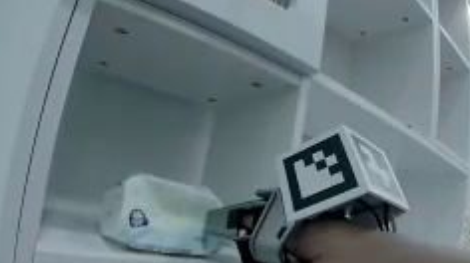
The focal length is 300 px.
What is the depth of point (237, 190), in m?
0.442
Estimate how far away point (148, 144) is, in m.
0.508
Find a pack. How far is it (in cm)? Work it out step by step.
Location: (160, 214)
Edge pixels: (155, 251), (170, 181)
Size in pixels = √((170 - 155)² + (251 - 181)²) = 72 px
Actual size ≈ 7.5 cm
Distance from the camera = focal length · actual size / size in pixels = 300 · 7.5 / 72 = 31.2 cm
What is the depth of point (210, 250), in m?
0.329
